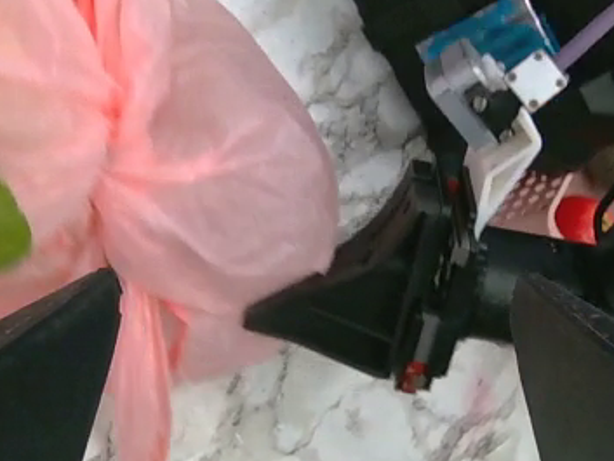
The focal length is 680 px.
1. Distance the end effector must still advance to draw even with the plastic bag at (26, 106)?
97mm
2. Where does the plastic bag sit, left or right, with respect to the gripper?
left
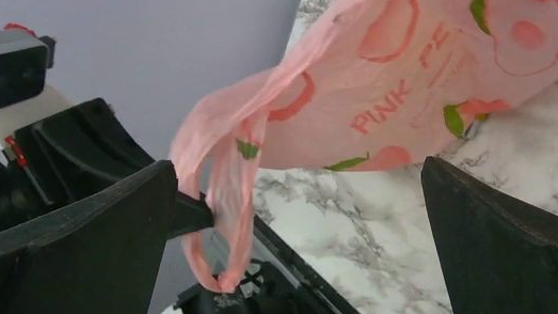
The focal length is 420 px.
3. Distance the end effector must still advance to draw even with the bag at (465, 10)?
144mm
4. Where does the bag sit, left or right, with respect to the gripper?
right
